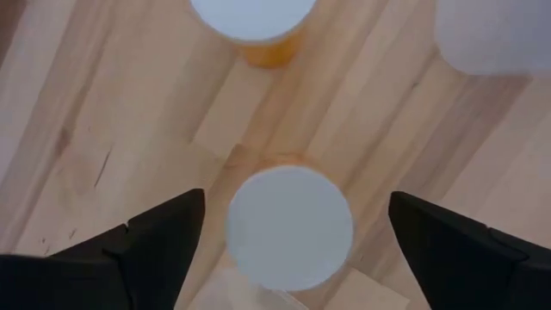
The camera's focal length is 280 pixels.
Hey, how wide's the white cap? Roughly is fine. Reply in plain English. 4cm
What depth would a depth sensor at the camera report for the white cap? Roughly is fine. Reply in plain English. The camera is 9cm from the white cap.
